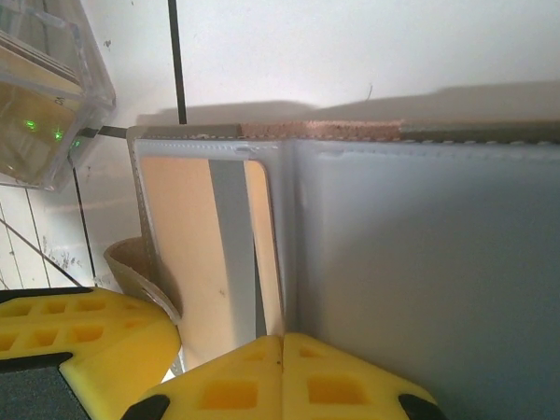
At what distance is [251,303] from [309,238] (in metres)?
0.026

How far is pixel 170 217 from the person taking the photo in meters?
0.113

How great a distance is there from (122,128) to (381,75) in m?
0.106

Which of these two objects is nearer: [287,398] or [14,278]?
[287,398]

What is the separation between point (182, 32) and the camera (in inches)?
4.04

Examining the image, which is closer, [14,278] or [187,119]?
[187,119]

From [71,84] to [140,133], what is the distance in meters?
0.033

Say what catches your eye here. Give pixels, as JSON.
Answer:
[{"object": "clear sleeve", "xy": [424, 262]}]

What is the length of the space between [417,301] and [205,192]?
57mm

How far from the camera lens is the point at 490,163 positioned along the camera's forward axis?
0.182ft

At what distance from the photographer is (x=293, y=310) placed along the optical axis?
0.090 metres

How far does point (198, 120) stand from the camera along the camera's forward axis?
10.8cm

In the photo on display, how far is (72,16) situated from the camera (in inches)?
5.45

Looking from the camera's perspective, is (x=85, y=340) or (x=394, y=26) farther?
(x=85, y=340)

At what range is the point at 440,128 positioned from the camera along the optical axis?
6.3 cm

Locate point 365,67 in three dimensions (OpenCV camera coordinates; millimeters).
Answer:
(16, -27, 70)

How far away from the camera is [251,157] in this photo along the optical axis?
0.081 metres

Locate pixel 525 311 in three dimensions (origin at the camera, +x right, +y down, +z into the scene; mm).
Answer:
(38, 16, 57)
